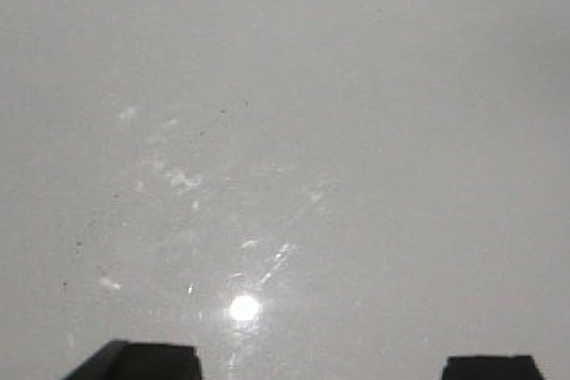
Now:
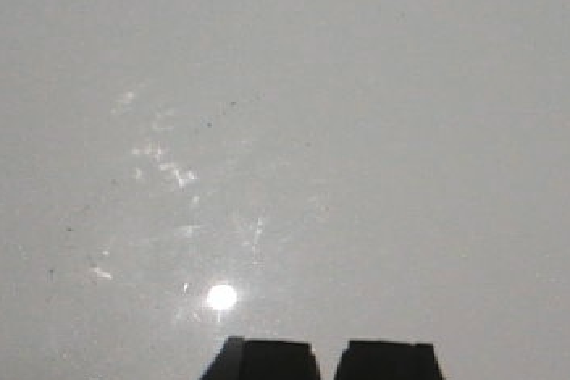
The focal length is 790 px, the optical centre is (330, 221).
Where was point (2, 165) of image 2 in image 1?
[10, 191]
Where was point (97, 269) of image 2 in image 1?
[107, 278]
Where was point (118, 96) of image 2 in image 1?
[115, 114]
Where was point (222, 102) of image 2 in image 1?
[213, 110]
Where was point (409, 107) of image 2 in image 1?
[394, 96]
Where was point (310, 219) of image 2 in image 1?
[307, 212]
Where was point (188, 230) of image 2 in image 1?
[190, 234]
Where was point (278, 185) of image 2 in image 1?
[273, 183]
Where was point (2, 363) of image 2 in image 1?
[24, 374]
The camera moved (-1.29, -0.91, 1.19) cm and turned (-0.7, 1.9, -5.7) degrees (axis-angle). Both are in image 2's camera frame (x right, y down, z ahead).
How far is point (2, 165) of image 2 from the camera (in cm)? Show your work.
In image 1: (10, 191)
Lens distortion: small
With the camera's turn undone = (10, 191) rotated by (0.7, -1.9, 5.7) degrees = (-16, 147)
Disparity in x = -16 - 2 = -18 px
Pixels from centre = -16 - 330 = -346 px
Depth = (focal length · move right - pixels from centre · move ahead) / disparity = (790 · (-1.29) - (-346) · 1.19) / (-18) = (-1019.1 - (-411.74)) / (-18) = -607.36 / (-18) = 33.7 cm
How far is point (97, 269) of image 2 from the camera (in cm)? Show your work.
In image 1: (107, 278)
Lens distortion: small
With the camera's turn undone = (107, 278) rotated by (0.7, -1.9, 5.7) degrees = (74, 245)
Disparity in y = 245 - 269 = -24 px
Pixels from centre = 245 - 221 = 24 px
Depth = (focal length · move down - pixels from centre · move ahead) / disparity = (790 · (-0.91) - 24 · 1.19) / (-24) = (-718.9 - 28.56) / (-24) = -747.46 / (-24) = 31.1 cm
